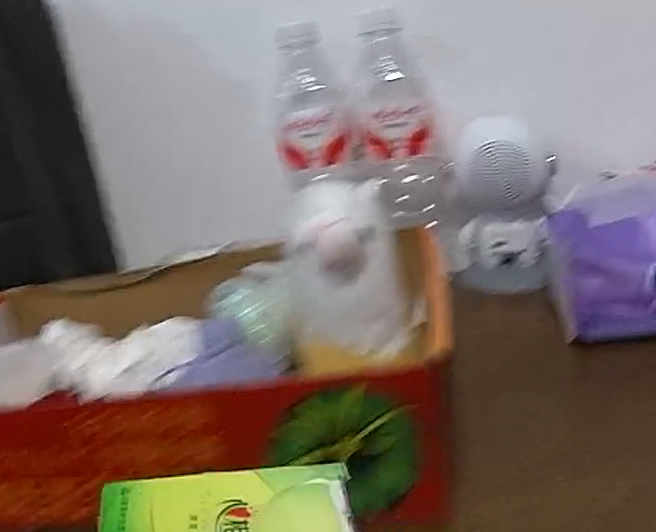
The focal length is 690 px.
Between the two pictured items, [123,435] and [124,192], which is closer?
[123,435]

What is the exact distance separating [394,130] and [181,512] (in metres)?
0.413

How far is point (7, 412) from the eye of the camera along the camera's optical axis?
0.831 feet

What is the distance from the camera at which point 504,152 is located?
49.6 centimetres

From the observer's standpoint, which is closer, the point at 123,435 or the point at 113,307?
the point at 123,435

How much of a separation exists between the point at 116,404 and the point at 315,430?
0.076m

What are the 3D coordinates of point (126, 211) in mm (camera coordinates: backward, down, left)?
(-615, -53, 182)

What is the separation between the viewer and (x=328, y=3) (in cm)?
54.5

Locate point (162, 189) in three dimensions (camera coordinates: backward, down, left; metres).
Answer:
(-0.605, -0.071, 0.145)

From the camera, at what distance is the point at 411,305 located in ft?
1.130

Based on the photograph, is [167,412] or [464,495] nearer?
[167,412]

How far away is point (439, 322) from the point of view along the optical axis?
0.874 ft

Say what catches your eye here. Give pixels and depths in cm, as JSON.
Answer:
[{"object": "white speaker", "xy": [502, 214], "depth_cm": 51.8}]

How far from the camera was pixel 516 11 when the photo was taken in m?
0.529

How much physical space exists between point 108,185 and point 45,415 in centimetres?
39.2

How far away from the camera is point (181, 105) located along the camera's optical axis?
0.582m

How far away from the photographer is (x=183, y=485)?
14.2 centimetres

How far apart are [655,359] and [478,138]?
215 mm
